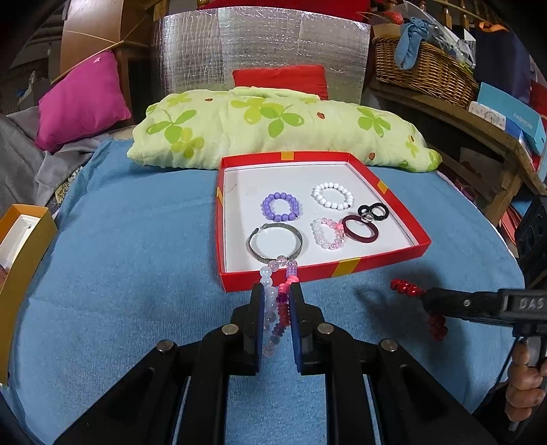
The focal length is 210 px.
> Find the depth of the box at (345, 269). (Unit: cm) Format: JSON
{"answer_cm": 20.9}
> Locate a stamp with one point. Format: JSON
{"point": null}
